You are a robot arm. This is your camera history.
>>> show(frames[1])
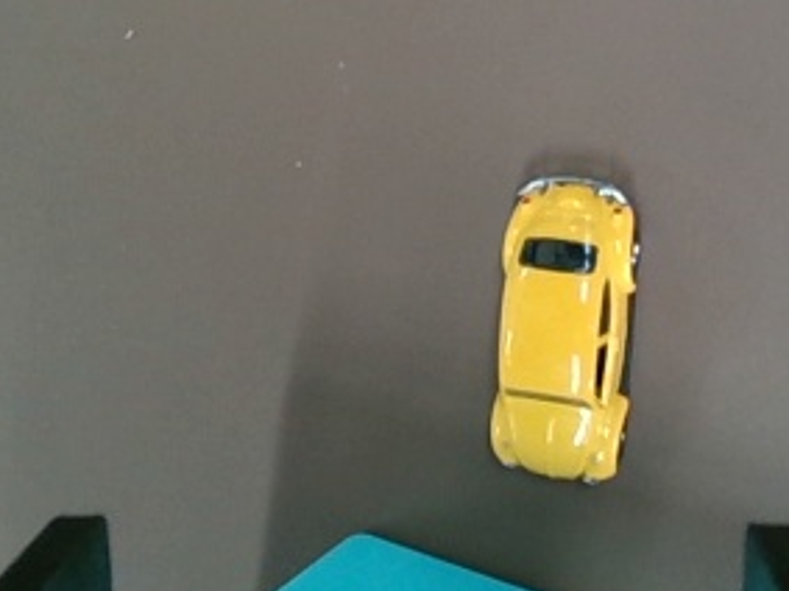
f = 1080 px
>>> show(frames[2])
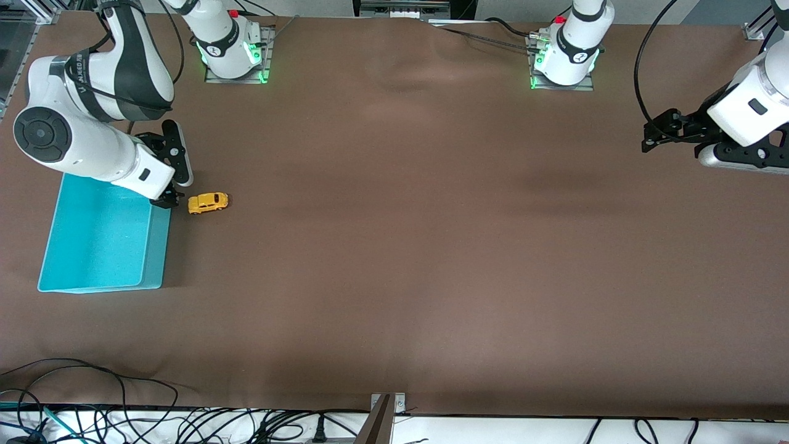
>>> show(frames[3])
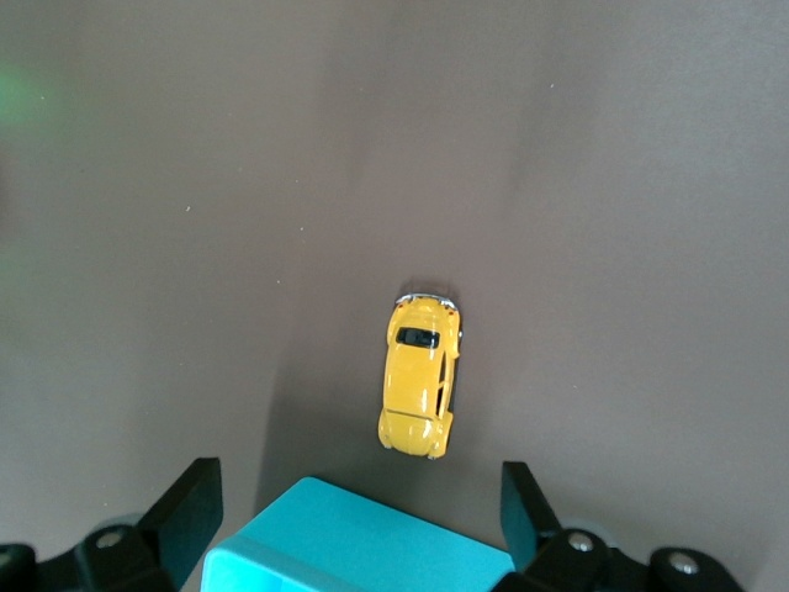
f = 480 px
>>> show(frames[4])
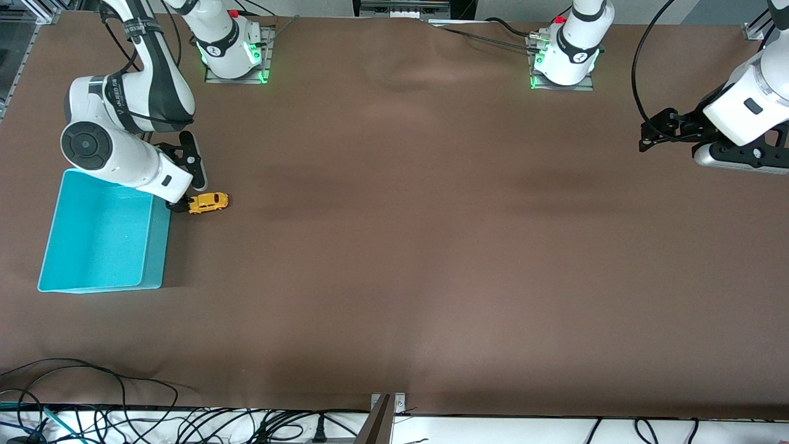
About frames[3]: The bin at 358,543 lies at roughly 11.6 inches from the camera.
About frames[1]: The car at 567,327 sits 14.2 inches from the camera.
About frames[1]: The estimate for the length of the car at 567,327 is 4.1 inches.
